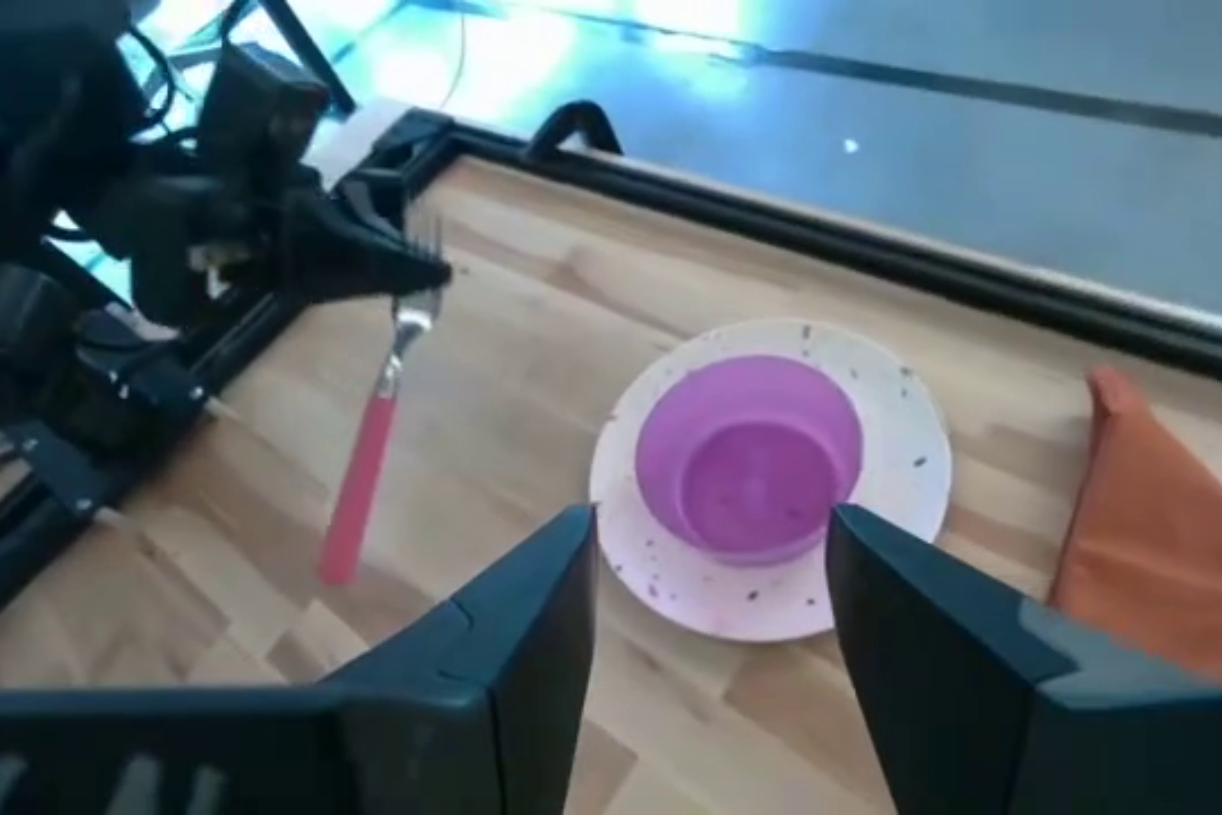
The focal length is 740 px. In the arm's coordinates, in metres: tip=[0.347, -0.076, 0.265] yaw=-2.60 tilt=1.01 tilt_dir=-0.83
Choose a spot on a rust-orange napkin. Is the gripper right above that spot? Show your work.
Rust-orange napkin: pixel (1182, 544)
Going straight down, the gripper lands at: (856, 802)
Error right in the image ≈ 0.165 m
Error up in the image ≈ 0.100 m
Image right, in the arm's axes = (cos(yaw), sin(yaw)) = (cos(-2.60), sin(-2.60)) = (-0.857, -0.516)
Image up, in the arm's axes = (-sin(yaw), cos(yaw)) = (0.516, -0.857)
Move = error right * image right + error up * image up = 0.165 * (-0.857, -0.516) + 0.100 * (0.516, -0.857) = (-0.090, -0.171) m
Goal = tip + move = (0.347, -0.076) + (-0.090, -0.171) = (0.257, -0.247) m
Distance to move = sqrt((-0.090)^2 + (-0.171)^2) = 0.193 m
Lined up (within 0.02 m)? 0.193 >= 0.02, so no
